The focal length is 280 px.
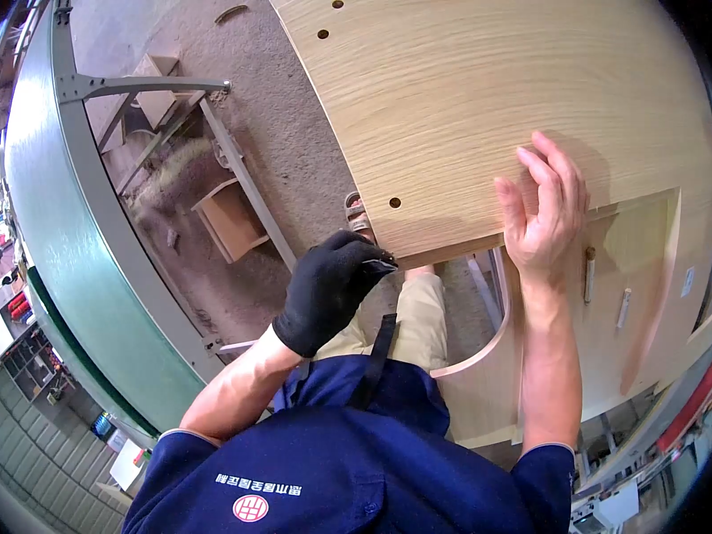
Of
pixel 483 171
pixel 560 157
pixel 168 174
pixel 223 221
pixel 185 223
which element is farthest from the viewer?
pixel 185 223

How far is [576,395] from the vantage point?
0.752 feet

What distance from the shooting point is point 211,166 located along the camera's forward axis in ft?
3.84

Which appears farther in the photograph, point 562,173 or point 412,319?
point 412,319

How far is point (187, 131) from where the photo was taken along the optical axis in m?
1.08

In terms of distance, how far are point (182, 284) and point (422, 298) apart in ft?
5.26

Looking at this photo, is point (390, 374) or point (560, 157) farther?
point (390, 374)

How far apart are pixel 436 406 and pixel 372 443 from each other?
21.8cm

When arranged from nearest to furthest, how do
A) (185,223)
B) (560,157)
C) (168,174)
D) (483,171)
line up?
1. (560,157)
2. (483,171)
3. (168,174)
4. (185,223)

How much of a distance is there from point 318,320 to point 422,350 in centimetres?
34.2

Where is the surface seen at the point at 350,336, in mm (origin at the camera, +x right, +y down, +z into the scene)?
(-11, 151, 590)

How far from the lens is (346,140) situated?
249 millimetres

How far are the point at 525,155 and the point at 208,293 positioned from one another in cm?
175.8

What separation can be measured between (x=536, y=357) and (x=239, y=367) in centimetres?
34.9

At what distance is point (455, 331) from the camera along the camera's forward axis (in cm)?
132.9

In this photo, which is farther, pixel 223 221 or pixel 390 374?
pixel 223 221

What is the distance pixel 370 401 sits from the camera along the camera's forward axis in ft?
1.34

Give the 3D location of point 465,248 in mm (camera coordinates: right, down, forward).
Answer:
(127, -21, 300)

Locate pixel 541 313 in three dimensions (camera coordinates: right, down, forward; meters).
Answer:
(0.209, 0.052, 0.254)

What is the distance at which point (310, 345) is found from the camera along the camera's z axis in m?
0.27

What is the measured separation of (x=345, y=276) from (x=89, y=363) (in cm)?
162.1

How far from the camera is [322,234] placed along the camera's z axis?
125.0 centimetres

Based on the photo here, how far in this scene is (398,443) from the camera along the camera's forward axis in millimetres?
252
